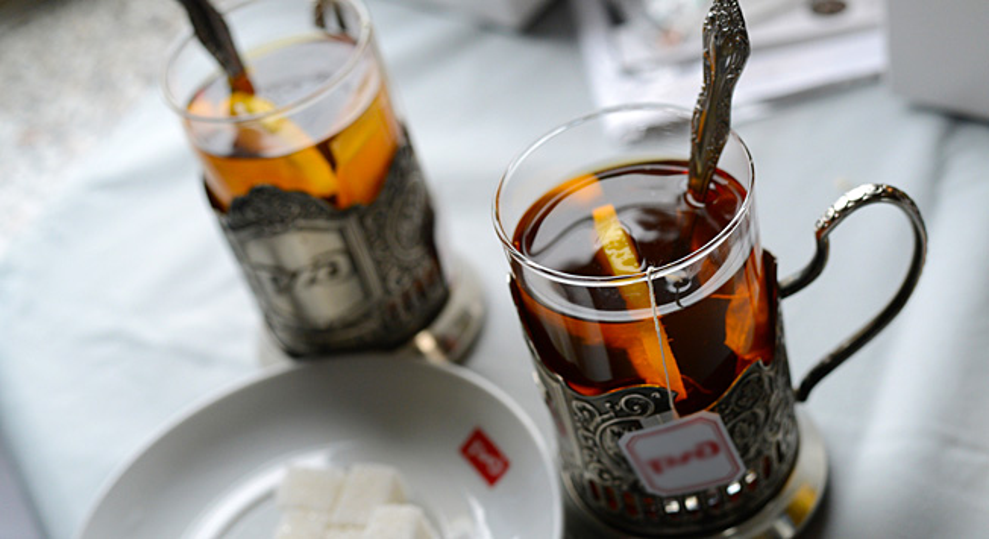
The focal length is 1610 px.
What is the depth value of the red tea bag tag at (683, 454)?
Answer: 436 mm
Estimate the distance from the camera to the lemon slice at (637, 298).
Answer: 406 mm
Figure out whether the surface at (988, 76) or the tea glass rim at (646, 272) is nearer the camera.
Answer: the tea glass rim at (646, 272)
the surface at (49, 415) further than 300 mm from cam
True or false?
Answer: true
The surface at (898, 248) and the tea bag string: which of them is farther from the lens?
Answer: the surface at (898, 248)
Is the surface at (489, 135) at less than 1000 mm from the camera? True or false?
Answer: true
